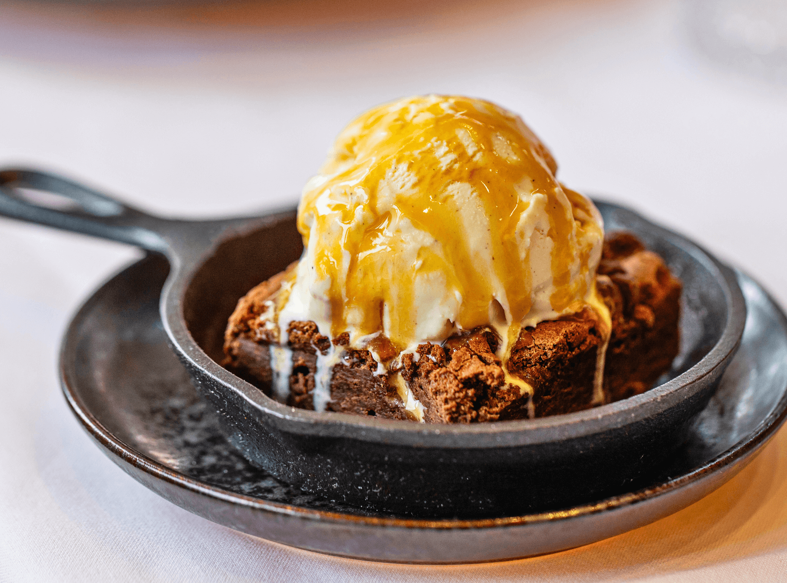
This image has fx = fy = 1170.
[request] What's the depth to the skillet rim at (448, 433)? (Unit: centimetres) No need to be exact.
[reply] 23 centimetres.
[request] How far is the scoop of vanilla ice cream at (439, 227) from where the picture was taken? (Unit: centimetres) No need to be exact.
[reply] Roughly 26 centimetres from the viewpoint.
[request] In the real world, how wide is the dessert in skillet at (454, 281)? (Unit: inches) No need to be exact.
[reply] Roughly 4 inches.
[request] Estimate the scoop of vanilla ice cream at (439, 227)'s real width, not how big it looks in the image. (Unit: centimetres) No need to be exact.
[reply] It measures about 7 centimetres.
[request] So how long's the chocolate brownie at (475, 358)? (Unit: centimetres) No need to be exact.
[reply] Roughly 10 centimetres.
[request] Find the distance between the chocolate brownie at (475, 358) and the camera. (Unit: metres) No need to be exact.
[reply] Roughly 0.25 metres.
